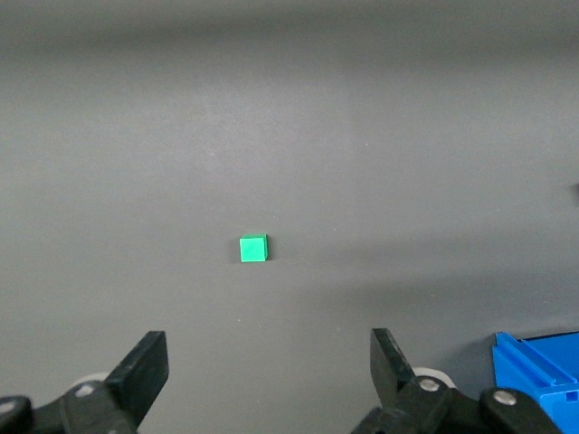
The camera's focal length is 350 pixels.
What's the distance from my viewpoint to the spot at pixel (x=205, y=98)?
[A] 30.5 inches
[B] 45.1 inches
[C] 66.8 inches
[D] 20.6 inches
D
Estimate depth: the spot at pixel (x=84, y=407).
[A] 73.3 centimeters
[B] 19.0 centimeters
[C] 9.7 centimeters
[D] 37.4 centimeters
C
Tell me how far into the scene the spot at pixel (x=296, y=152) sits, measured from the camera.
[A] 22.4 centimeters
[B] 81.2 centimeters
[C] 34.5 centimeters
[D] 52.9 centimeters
D
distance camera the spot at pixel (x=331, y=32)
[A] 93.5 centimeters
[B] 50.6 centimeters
B
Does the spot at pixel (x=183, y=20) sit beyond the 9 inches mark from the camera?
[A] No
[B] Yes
B
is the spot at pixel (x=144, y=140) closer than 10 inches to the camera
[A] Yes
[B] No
B
